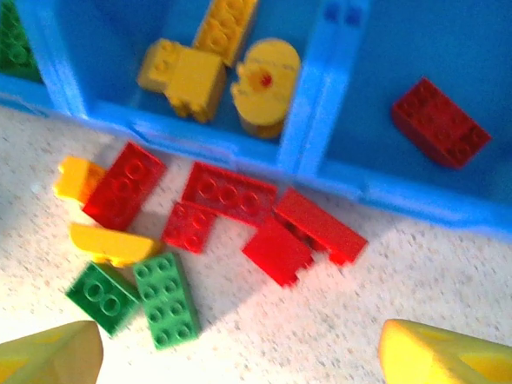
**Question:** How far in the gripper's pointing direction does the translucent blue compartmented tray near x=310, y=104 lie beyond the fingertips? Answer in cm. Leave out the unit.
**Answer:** 11.0

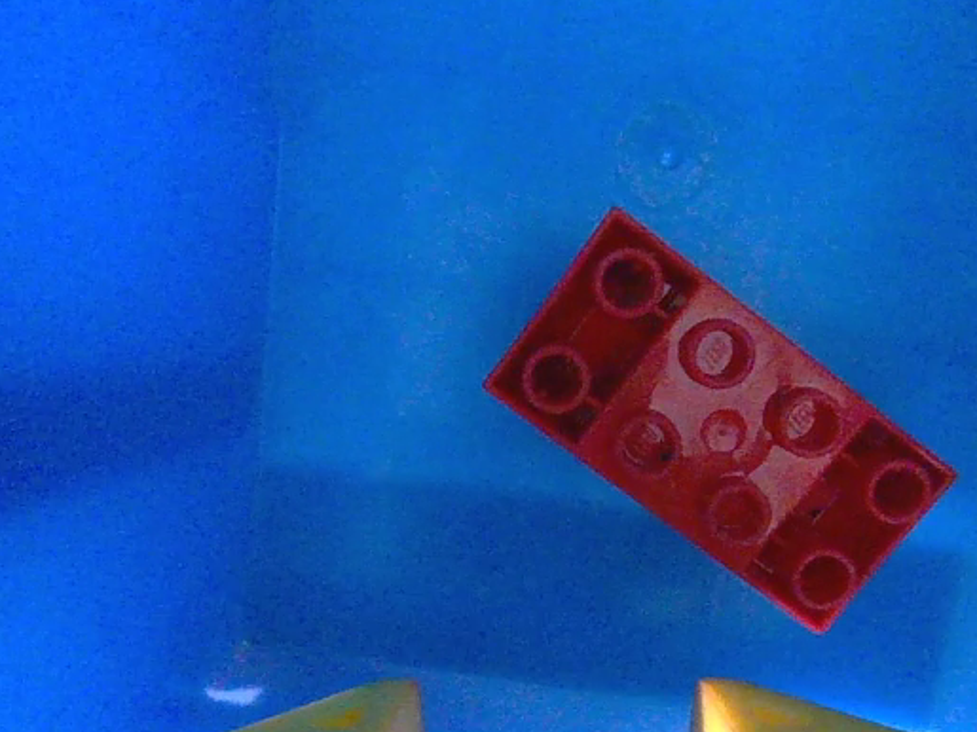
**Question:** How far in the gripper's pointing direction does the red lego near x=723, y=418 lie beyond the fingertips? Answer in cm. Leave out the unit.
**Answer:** 2.6

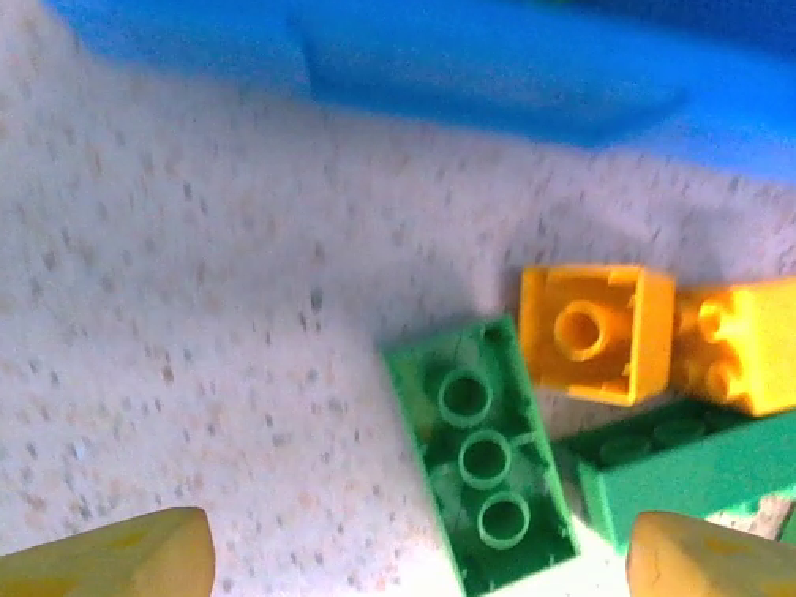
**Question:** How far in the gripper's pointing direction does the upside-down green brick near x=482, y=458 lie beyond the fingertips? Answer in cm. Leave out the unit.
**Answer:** 5.1

